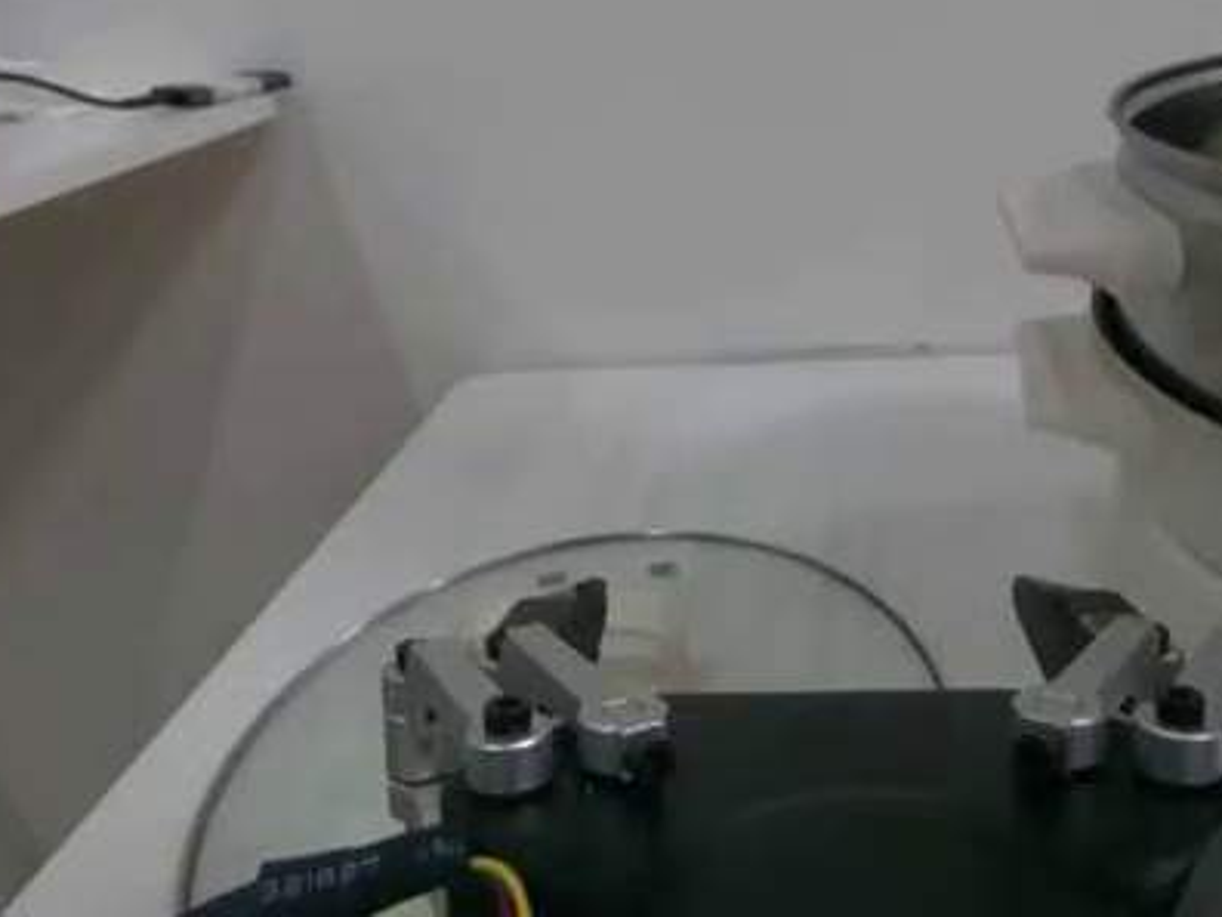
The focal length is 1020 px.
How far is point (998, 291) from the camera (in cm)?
68.0
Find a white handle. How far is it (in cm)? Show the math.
Location: (1090, 233)
Opposite edges: (1023, 262), (1161, 216)
Apparent size = sqrt((1161 - 1023)^2 + (262 - 216)^2) = 145 px
Physical size: about 4.2 cm
Depth = focal length * physical size / apparent size = 1020 * 4.2 / 145 = 29.5 cm
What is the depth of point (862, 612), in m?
0.45
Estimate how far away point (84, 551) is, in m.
0.83
